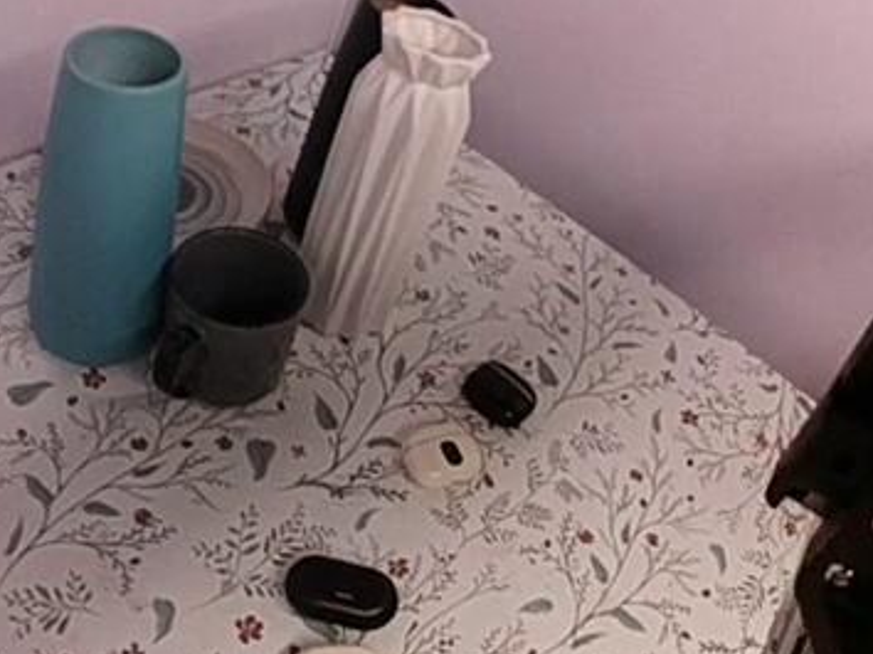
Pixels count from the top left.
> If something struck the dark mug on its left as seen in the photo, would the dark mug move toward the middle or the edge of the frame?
the middle
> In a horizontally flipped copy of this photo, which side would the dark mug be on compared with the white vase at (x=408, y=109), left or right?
right
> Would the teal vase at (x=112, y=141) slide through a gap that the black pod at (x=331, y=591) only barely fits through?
no
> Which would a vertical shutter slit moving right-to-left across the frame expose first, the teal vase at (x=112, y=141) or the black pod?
the black pod
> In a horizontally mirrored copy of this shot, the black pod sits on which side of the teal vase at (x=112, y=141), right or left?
left
